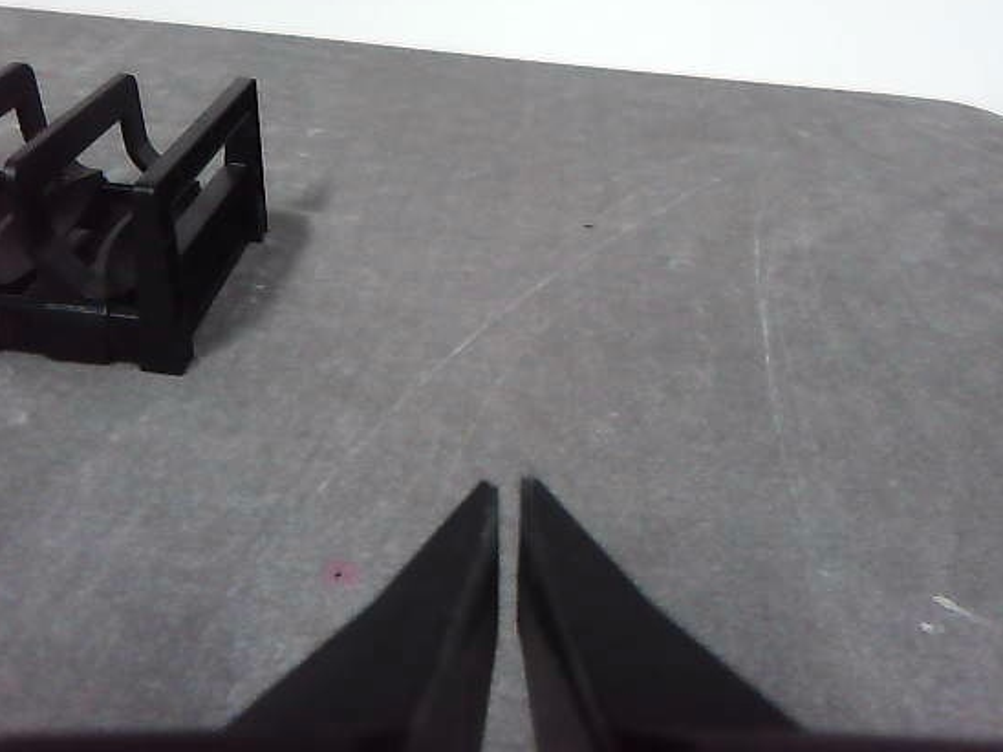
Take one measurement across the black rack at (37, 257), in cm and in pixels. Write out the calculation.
Actual span ≈ 10.9 cm
Edges: (74, 359), (91, 94)
Span in pixels = sqrt((91 - 74)^2 + (359 - 94)^2) = 266 px
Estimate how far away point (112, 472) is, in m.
0.273
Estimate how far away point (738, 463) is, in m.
0.307
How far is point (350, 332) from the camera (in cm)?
35.1
